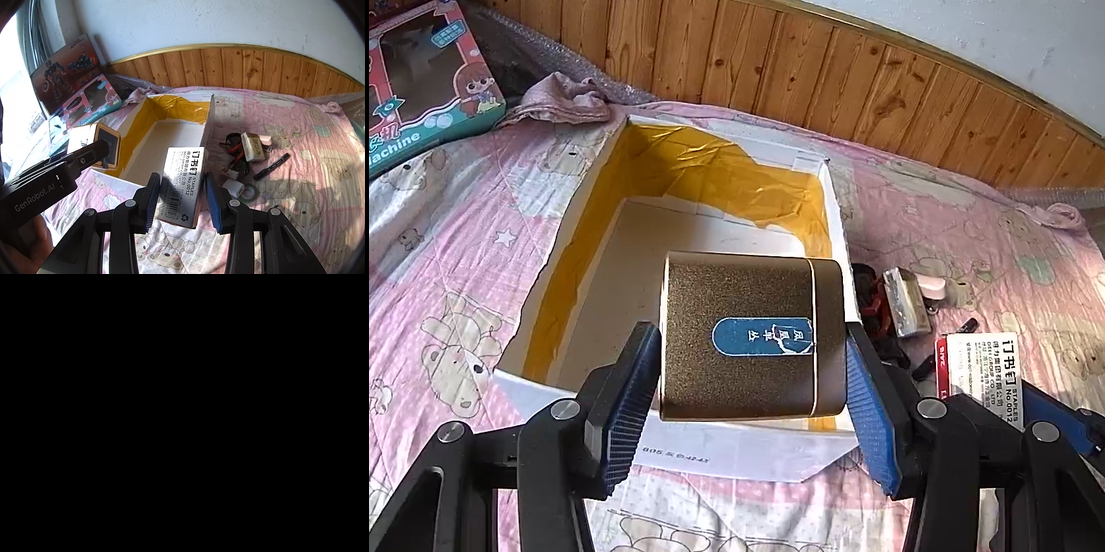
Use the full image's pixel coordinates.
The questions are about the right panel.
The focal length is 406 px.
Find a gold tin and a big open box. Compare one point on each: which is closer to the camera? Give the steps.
Gold tin: at (752, 339), depth ~ 10.2 cm
Big open box: at (590, 227), depth ~ 36.8 cm
Comparison: 10.2 < 36.8
Answer: gold tin
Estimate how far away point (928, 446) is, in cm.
6.8
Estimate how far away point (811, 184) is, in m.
0.452
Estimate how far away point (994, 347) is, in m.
0.150
